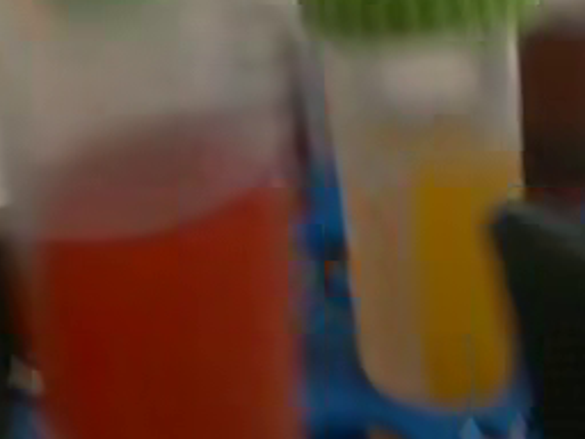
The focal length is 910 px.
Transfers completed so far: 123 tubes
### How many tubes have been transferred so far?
123 tubes

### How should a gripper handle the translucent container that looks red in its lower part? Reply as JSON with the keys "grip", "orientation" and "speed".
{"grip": "gentle but firm, around the sides", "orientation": "keep upright in case it holds liquid", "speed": "slow"}

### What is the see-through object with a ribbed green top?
It is a translucent tube-shaped container with something yellow-orange showing in it.

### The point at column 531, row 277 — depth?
about 9.2 centimeters

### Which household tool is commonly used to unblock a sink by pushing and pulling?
A plunger

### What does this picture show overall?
It is a blurry close-up of two translucent containers, one showing red and the other yellow-orange under a green ribbed top, with blue behind them.

